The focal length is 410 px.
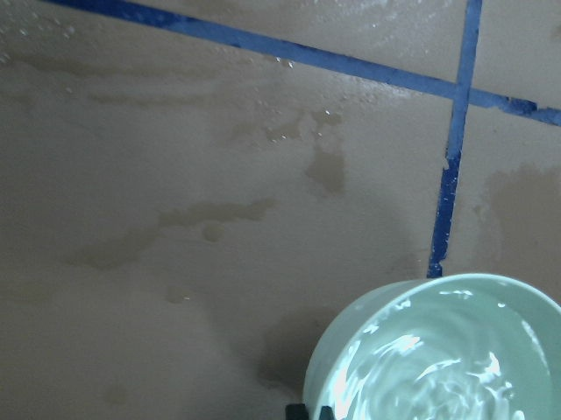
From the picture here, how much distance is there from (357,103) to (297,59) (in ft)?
0.135

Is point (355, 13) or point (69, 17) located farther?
point (355, 13)

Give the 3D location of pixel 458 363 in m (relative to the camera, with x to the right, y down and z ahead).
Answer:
(0.090, 0.076, 0.205)

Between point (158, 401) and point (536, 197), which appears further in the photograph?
point (536, 197)

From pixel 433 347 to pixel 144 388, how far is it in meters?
0.149

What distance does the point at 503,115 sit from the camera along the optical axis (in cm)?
24.5

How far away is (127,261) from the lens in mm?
210

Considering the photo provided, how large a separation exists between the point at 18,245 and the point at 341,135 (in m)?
0.176

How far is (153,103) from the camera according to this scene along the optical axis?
212 millimetres

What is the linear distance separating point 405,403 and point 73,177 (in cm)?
20.2

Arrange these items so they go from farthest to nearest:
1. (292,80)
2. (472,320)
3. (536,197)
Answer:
(536,197) > (292,80) > (472,320)

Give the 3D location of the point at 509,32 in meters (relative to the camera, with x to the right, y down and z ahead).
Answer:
(0.139, -0.109, 0.246)

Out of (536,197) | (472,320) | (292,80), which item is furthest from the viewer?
(536,197)

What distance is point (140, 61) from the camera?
0.691 feet

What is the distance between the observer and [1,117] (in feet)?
0.655

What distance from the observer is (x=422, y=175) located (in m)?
0.237

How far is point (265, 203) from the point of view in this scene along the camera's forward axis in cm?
22.1

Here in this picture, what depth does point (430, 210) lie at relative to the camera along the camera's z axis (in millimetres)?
238

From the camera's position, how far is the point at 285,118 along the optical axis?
0.733 ft

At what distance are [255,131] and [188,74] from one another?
0.149 ft

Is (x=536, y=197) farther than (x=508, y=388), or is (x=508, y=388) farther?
(x=536, y=197)

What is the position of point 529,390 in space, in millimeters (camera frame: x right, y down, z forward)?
(124, 89, 202)

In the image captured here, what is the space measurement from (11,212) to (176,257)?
3.26 inches
